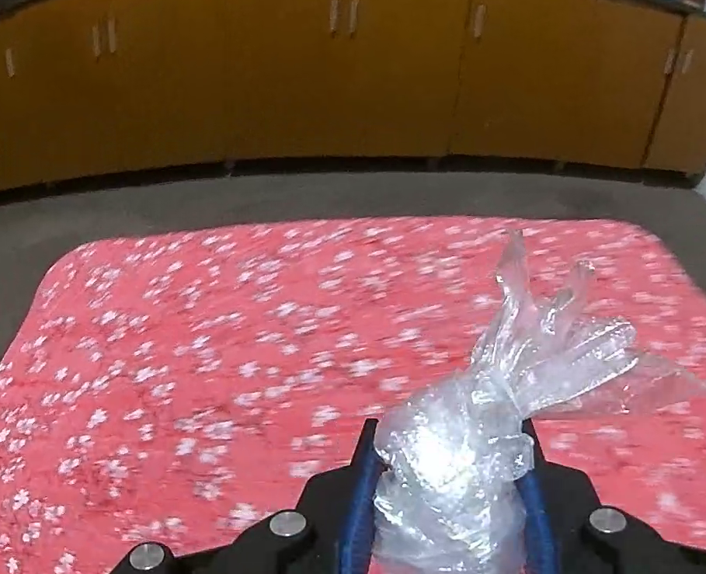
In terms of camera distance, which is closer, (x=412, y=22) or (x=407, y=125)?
(x=412, y=22)

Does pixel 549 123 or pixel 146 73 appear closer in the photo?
pixel 146 73

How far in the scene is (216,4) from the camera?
1.203 meters

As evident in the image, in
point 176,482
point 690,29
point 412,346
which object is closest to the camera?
point 176,482

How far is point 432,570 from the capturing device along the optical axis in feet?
0.260

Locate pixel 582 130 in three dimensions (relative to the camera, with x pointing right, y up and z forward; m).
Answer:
(0.790, 0.575, 1.501)

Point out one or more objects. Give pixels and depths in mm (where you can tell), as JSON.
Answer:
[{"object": "pink floral bedspread", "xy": [180, 397], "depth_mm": 256}, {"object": "crumpled clear plastic bag", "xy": [452, 506]}]

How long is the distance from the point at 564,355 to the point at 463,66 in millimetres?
1468

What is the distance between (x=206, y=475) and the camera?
217 mm

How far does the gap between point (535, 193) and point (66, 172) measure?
166.5 cm

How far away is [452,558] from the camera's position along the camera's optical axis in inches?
3.10

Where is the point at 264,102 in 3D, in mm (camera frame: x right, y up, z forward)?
(-296, 572, 1416)

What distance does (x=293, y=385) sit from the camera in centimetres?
26.4

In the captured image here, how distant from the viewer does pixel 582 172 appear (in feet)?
5.418

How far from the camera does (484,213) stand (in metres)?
1.401

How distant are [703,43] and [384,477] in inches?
75.75

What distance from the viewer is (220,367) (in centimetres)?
27.4

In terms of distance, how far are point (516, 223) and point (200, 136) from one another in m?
1.318
